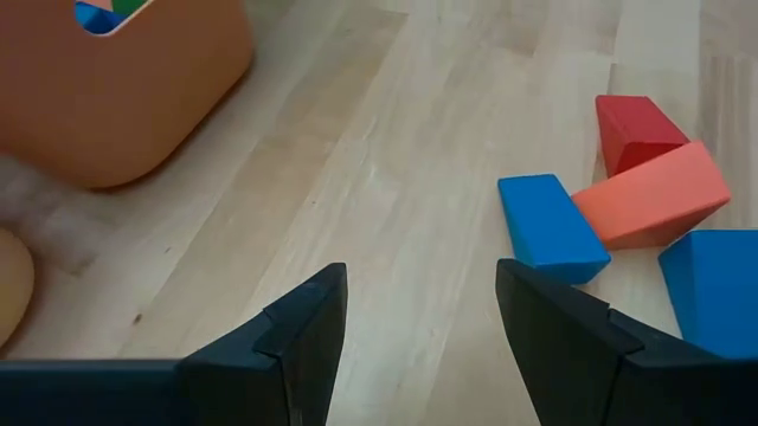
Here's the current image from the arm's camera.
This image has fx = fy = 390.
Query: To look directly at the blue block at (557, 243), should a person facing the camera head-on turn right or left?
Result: left
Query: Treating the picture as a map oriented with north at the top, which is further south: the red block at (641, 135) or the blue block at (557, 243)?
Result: the blue block
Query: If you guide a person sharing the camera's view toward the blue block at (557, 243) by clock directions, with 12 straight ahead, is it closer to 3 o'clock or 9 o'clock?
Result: 3 o'clock
